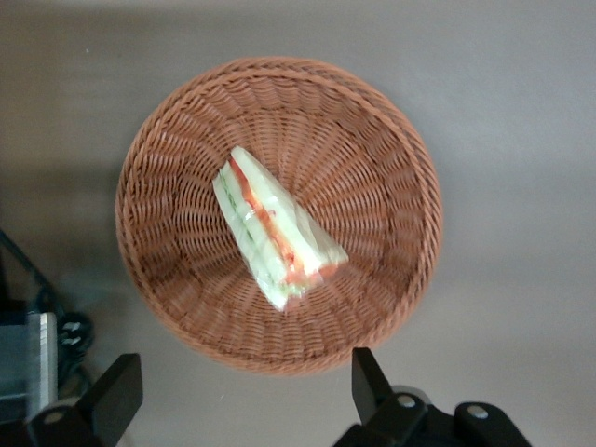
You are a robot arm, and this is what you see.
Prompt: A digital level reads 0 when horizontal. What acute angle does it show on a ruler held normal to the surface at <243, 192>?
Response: 41 degrees.

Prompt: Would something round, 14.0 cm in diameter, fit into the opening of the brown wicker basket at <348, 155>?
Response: Yes.

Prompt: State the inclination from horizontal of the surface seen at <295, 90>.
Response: 61 degrees.

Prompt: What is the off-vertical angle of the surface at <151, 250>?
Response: 32 degrees.

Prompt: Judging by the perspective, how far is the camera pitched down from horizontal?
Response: 77 degrees.

